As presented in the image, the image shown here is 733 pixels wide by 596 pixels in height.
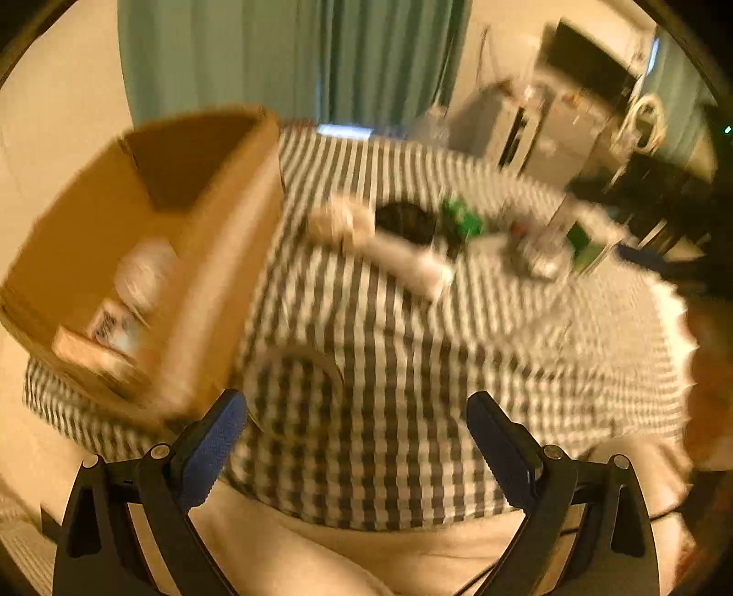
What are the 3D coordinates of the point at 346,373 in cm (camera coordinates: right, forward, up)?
(-0.8, 23.5, -5.1)

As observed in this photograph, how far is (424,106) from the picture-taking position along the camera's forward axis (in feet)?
5.043

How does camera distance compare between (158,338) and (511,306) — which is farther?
(511,306)

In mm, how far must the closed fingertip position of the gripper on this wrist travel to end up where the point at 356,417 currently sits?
98

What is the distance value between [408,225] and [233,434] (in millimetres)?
258

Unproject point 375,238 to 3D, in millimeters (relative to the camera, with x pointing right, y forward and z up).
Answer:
(20, 283, 76)

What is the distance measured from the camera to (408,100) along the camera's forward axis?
152.3 cm

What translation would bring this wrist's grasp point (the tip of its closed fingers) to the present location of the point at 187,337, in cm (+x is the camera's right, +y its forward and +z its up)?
(-9.1, 0.2, 2.1)

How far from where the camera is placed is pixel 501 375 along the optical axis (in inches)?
9.51

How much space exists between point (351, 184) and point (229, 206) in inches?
9.87

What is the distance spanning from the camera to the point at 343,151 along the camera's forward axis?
41.8cm

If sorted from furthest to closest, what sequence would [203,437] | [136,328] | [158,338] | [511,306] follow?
[511,306]
[136,328]
[158,338]
[203,437]

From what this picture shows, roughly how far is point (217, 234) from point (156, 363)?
8.7cm

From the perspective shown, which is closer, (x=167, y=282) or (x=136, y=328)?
(x=167, y=282)

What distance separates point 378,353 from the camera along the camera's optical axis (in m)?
0.246

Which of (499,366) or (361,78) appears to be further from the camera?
(361,78)

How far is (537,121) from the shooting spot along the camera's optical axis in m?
1.058

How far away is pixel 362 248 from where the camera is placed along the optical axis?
0.947 feet

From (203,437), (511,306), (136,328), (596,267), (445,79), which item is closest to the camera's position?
(203,437)

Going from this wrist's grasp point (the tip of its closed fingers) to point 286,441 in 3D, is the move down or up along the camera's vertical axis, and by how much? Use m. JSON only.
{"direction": "down", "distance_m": 0.066}

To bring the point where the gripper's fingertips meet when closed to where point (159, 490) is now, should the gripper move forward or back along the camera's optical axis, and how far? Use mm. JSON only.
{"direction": "back", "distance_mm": 82}

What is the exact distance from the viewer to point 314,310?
0.860 ft

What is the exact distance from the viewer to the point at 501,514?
17.0 centimetres

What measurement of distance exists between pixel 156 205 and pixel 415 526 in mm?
474

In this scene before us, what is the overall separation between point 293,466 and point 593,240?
1.351 ft

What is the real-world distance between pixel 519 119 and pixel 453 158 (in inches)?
49.69

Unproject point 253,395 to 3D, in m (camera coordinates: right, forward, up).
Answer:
(-0.085, 0.217, -0.069)
